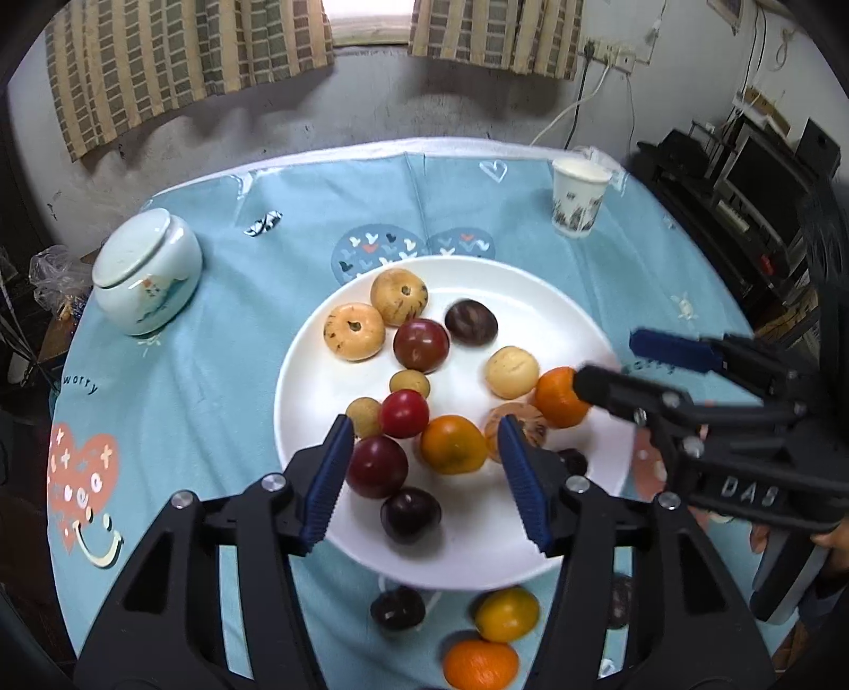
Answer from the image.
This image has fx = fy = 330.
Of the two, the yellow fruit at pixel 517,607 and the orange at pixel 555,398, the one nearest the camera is the yellow fruit.
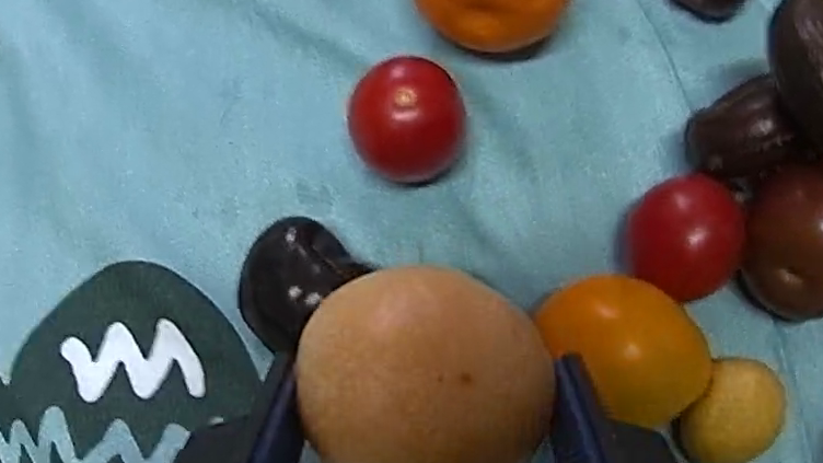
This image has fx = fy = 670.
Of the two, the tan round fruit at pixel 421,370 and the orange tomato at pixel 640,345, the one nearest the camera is the tan round fruit.
